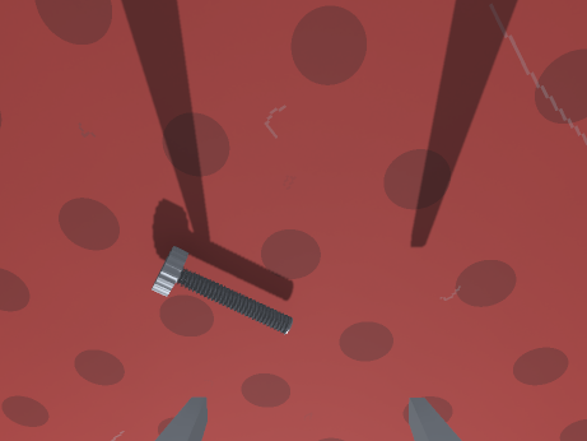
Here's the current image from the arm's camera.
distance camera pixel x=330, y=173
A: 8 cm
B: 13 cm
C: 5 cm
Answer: B: 13 cm
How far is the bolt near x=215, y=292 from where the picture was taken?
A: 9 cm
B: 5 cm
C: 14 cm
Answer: C: 14 cm
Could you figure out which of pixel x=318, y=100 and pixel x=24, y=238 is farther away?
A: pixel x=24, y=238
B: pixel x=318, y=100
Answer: A: pixel x=24, y=238
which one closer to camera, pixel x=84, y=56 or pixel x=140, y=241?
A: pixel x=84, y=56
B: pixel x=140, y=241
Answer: A: pixel x=84, y=56
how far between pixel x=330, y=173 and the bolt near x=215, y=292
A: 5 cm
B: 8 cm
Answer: A: 5 cm
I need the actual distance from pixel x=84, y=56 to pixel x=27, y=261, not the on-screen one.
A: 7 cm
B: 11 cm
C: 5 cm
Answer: A: 7 cm
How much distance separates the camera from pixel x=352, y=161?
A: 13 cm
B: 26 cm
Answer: A: 13 cm
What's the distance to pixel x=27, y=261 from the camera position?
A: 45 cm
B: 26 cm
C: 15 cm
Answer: C: 15 cm
